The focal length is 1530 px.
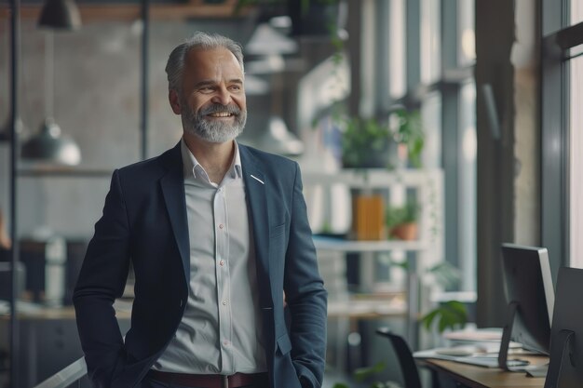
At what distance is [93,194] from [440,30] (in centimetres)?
825

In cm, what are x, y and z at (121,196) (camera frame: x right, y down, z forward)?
(-41, 1, 372)

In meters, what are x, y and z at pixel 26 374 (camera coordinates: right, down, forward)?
(-1.71, 1.17, 9.88)

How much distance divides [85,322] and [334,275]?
698 centimetres

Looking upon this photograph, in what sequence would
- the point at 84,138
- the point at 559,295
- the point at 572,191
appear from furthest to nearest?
1. the point at 84,138
2. the point at 572,191
3. the point at 559,295

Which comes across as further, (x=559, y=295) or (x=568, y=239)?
(x=568, y=239)

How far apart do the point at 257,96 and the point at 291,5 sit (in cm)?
839

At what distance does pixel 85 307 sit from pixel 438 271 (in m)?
6.04

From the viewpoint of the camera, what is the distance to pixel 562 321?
469 centimetres

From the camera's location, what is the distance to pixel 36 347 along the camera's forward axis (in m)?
9.52

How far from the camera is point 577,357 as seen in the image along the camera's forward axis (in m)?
4.55

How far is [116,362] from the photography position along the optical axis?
3.68 m

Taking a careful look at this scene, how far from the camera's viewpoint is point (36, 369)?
29.3 ft

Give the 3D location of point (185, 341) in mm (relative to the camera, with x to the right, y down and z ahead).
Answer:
(-250, 351, 3624)

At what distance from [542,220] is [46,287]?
6433 millimetres

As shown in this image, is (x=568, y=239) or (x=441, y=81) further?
(x=441, y=81)

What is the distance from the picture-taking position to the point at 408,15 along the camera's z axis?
40.0 ft

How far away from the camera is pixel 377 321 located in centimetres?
1023

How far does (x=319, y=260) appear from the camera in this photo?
10561mm

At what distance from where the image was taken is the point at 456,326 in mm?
8726

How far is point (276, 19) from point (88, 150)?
23.2ft

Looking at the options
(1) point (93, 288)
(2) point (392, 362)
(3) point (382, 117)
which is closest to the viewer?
(1) point (93, 288)

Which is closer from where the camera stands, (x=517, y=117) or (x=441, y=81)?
(x=517, y=117)
